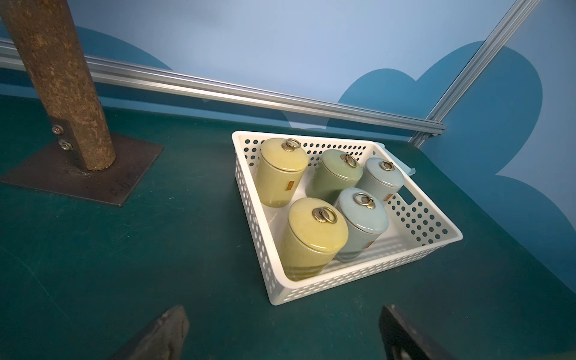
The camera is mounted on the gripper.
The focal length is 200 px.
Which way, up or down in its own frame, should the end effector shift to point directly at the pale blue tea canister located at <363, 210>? Down
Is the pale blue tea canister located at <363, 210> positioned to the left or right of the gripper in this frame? Right
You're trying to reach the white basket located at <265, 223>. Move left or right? Left
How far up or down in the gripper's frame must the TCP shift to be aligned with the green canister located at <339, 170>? Down by 1.1 inches
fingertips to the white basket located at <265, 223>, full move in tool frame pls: Left by 0.8 inches / down by 1.5 inches / forward by 4.9 inches
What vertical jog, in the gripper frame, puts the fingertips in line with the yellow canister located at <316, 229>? Down by 1.9 inches
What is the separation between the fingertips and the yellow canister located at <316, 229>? 5.5 inches
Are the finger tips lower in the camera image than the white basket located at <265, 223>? Yes
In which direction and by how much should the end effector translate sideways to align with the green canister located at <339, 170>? Right by 3.6 inches
